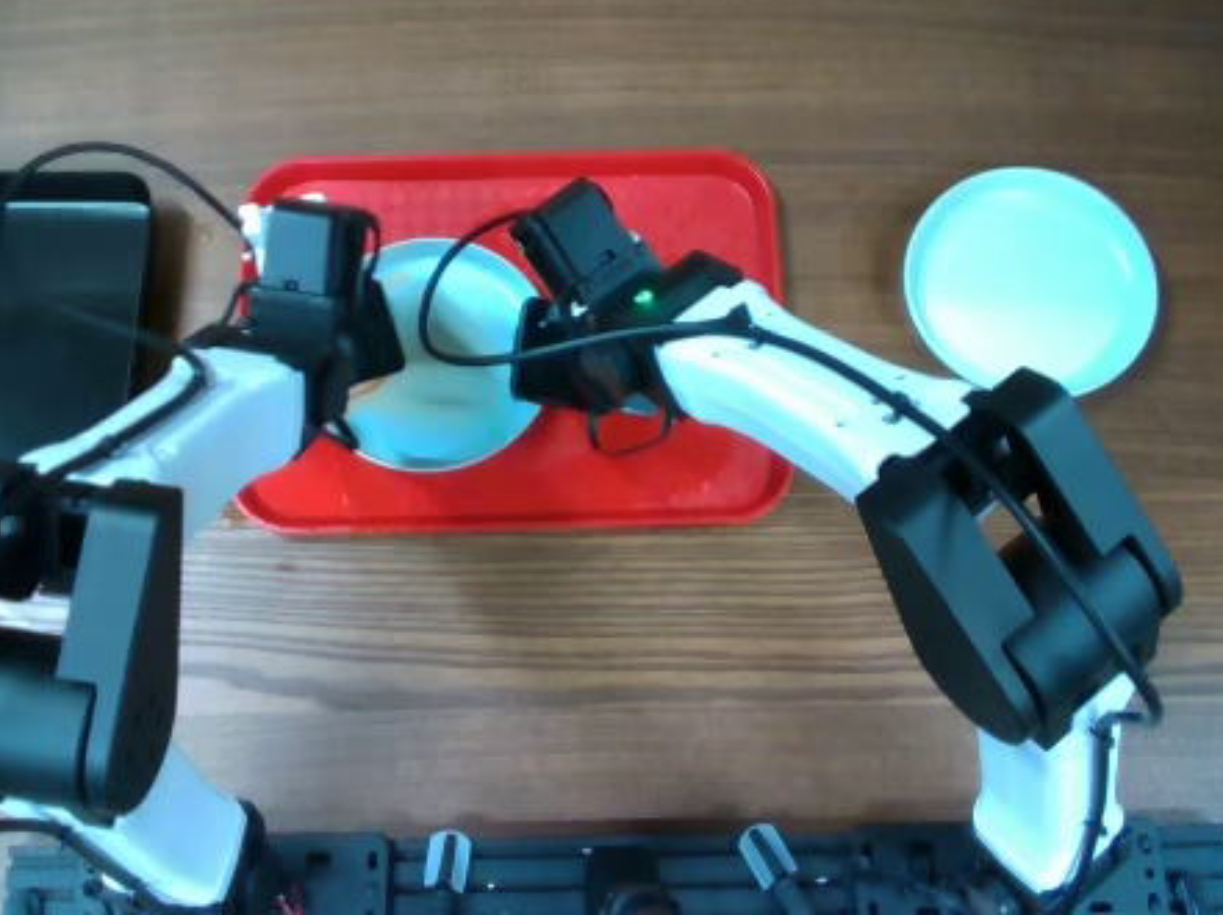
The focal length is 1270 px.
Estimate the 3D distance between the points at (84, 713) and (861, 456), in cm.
31.1
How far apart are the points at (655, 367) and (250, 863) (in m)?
0.35
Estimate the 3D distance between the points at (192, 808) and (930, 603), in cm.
37.0
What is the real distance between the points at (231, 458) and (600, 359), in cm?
20.1
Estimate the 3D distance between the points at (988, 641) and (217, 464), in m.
0.34
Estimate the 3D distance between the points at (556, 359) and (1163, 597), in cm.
41.9
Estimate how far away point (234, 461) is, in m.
0.59
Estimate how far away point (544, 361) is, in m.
0.83
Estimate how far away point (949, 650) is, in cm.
50.4
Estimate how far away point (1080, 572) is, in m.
0.50
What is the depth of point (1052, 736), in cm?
51.1
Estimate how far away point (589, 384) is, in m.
0.80
